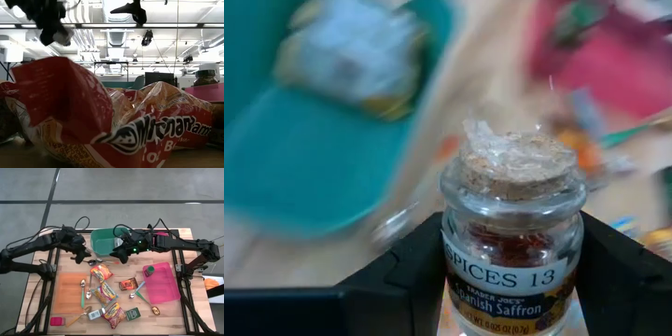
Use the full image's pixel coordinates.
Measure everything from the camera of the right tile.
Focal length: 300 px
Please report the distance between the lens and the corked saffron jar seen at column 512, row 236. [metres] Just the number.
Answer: 0.068
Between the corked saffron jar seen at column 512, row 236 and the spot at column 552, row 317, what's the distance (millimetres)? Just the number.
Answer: 27
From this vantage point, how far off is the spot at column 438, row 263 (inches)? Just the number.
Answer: 3.3
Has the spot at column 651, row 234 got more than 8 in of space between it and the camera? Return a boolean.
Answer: True
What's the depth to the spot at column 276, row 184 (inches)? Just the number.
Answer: 11.9
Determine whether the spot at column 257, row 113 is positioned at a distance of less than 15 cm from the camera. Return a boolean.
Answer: False
